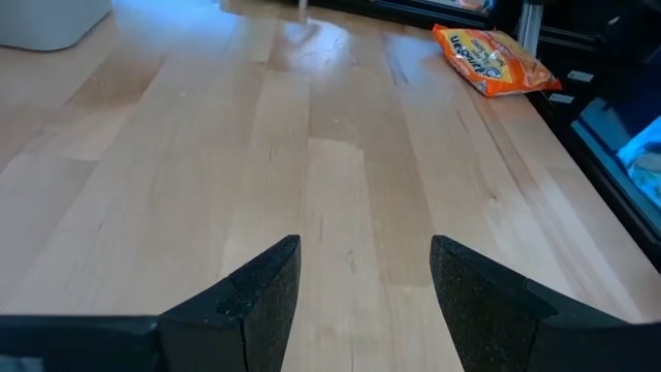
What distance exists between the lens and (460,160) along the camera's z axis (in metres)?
0.310

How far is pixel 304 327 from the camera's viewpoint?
0.180 metres

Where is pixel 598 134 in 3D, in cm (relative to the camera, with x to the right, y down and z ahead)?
(180.1, -37.0, 224.7)

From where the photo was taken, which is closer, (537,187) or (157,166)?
(157,166)

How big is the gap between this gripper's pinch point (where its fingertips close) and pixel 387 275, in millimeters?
111

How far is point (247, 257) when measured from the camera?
200mm

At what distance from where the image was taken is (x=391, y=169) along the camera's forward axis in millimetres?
282

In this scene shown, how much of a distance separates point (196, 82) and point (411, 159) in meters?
0.210

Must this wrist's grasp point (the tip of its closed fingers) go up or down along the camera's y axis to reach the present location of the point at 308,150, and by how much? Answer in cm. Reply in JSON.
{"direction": "up", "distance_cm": 5.1}

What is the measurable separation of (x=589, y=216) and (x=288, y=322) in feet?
1.037

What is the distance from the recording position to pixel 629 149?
6.683 feet

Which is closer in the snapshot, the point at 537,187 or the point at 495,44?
the point at 537,187

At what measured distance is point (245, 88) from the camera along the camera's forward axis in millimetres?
319

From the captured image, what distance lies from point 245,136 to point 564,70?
584 mm

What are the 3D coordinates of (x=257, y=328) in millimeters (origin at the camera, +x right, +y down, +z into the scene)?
(-15, 27, 66)

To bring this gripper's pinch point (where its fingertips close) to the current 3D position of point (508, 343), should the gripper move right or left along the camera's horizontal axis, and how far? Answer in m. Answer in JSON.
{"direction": "right", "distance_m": 0.025}

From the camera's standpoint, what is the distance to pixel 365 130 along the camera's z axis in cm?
31.1

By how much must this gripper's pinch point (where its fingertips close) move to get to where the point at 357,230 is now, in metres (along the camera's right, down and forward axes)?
(0.007, 0.010, 0.121)

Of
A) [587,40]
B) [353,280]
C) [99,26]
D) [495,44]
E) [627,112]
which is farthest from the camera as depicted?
[627,112]

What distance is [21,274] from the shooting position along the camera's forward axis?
0.168 meters

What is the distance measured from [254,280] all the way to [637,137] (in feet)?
8.944

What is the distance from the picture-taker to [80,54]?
302 millimetres

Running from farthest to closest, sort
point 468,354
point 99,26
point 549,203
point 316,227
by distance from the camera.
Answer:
point 99,26 → point 549,203 → point 316,227 → point 468,354

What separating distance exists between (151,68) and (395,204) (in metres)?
0.256

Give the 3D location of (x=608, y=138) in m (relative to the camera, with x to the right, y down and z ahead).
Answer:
(1.858, -0.339, 2.231)

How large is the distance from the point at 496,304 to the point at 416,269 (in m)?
0.154

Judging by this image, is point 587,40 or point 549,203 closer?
point 549,203
